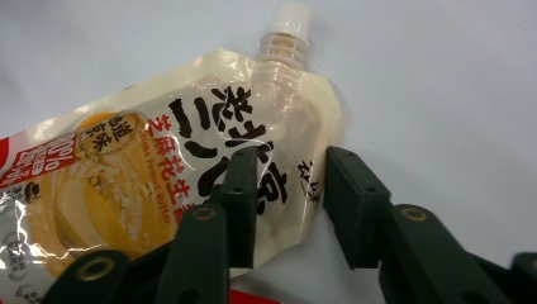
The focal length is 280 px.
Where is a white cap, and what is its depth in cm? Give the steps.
Position in the image: (288, 17)
Endpoints: (275, 14), (310, 24)
Apparent size = √((310 - 275)² + (24 - 14)²) = 36 px
Physical size ≈ 1.5 cm
Depth = focal length × physical size / apparent size = 280 × 1.5 / 36 = 11.7 cm
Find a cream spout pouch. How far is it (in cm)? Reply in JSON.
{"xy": [157, 171], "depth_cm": 10.3}
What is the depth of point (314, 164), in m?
0.091
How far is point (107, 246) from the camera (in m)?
0.096
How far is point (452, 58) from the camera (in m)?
0.121
